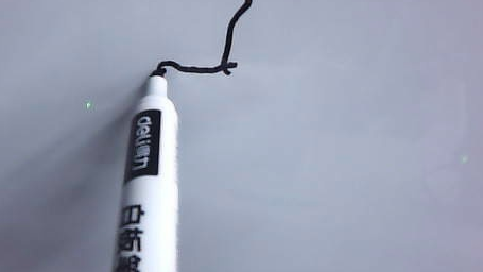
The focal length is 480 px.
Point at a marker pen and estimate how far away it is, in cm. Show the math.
Position in the image: (140, 225)
Endpoints: (118, 228), (177, 237)
Apparent span = √((177 − 118)² + (237 − 228)²) = 60 px
Physical span ≈ 1.3 cm
Depth = focal length × physical span ÷ apparent span = 480 × 1.3 ÷ 60 = 10.4 cm
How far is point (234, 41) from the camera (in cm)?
15.5
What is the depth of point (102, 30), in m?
0.16
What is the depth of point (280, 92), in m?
0.16
